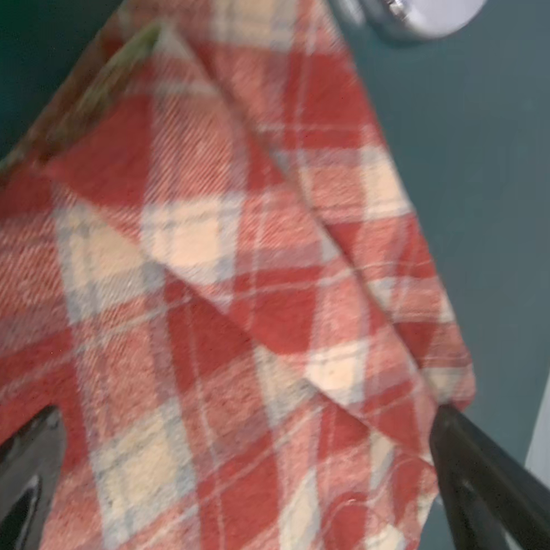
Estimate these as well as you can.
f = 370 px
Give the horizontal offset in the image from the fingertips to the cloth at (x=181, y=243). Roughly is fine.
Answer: 3 centimeters to the left
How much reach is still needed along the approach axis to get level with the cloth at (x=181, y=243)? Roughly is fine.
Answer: 8 centimeters
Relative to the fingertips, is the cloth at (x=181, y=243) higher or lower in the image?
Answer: higher
